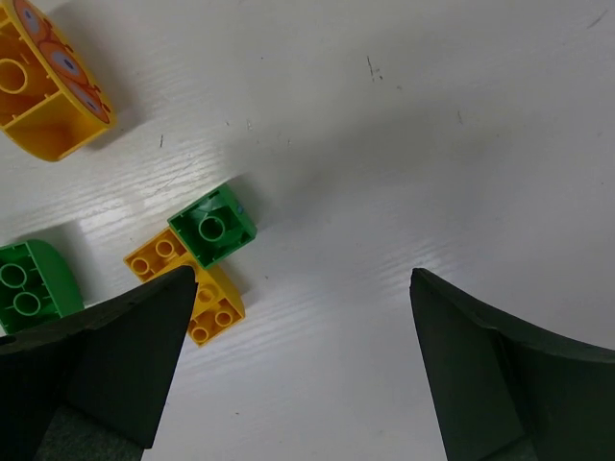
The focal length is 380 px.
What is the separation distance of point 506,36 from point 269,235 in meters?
0.165

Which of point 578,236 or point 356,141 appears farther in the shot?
point 578,236

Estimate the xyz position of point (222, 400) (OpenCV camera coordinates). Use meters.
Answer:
(-0.059, 0.109, 0.236)

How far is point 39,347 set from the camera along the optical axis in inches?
2.77

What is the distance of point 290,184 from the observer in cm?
20.7

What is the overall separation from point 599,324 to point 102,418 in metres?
0.278

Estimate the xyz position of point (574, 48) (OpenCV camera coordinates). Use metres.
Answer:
(0.137, -0.095, 0.198)

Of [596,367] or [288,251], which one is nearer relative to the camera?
[596,367]

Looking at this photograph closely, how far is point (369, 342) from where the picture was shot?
0.233 m

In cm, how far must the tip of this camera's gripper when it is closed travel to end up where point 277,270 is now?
7.1

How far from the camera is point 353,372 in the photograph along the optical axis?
0.779 ft

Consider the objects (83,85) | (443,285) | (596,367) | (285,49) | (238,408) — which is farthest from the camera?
(238,408)

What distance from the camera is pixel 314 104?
19.7 cm

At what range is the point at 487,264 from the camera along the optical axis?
22.5cm

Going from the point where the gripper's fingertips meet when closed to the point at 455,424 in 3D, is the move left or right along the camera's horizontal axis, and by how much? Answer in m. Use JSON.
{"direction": "right", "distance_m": 0.044}

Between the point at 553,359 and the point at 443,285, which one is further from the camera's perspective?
the point at 443,285

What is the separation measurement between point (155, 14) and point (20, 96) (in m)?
0.072

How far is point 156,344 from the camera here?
114 mm

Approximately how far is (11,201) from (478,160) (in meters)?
0.255

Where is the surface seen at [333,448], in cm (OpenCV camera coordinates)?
(1.2, 14.8, 25.0)

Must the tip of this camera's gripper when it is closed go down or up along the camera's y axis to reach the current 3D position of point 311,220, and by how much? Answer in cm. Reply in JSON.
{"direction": "up", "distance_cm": 2.3}

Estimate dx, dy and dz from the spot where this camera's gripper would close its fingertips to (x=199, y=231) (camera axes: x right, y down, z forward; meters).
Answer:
(-0.053, -0.017, 0.040)

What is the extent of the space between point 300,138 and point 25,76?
0.395 feet

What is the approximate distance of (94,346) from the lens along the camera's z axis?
0.083 metres

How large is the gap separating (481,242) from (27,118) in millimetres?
233

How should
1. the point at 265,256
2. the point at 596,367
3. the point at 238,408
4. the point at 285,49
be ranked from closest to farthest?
1. the point at 596,367
2. the point at 285,49
3. the point at 265,256
4. the point at 238,408

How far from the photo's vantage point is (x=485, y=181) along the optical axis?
21.3 centimetres
